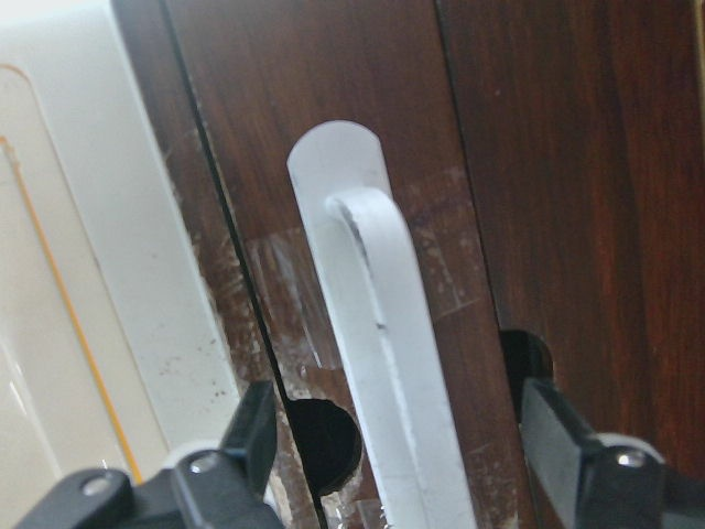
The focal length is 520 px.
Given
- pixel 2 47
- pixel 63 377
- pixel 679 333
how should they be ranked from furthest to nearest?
pixel 679 333 > pixel 63 377 > pixel 2 47

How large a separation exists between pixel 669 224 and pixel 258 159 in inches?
6.31

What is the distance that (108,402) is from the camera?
0.181 metres

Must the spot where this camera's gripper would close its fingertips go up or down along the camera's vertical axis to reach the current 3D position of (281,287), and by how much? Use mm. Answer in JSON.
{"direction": "up", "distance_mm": 30}

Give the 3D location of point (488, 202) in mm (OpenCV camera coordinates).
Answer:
(47, -22, 189)

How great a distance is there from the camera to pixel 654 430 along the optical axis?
0.223m

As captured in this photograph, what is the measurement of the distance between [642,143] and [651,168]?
1.0 centimetres

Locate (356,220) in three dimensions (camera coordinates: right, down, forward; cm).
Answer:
(-0.1, -1.2, 14.8)

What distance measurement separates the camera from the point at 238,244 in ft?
0.567

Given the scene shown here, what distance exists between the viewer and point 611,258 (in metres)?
0.203

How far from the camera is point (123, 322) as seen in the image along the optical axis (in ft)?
0.576

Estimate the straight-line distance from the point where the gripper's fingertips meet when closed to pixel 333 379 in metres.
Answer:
0.035

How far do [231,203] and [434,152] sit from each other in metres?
0.072

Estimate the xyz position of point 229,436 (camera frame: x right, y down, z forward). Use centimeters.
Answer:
(-2.9, 3.8, 11.3)

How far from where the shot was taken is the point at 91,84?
15.8 cm

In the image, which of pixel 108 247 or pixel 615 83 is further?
pixel 615 83

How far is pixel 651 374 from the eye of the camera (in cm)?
21.7

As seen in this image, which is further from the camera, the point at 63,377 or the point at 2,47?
the point at 63,377

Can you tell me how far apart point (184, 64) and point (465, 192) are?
10.3 centimetres

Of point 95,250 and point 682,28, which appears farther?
point 682,28

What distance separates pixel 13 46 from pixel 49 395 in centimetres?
11.3

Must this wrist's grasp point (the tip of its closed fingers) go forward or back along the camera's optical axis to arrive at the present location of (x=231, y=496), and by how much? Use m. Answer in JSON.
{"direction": "back", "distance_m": 0.072}

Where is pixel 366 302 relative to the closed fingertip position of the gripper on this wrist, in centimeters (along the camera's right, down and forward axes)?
(-1.0, -2.5, 1.4)

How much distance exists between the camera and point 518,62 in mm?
182

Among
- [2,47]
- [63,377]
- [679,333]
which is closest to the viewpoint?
[2,47]

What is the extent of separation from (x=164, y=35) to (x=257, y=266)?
7.7 cm

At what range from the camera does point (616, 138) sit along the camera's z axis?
0.636 feet
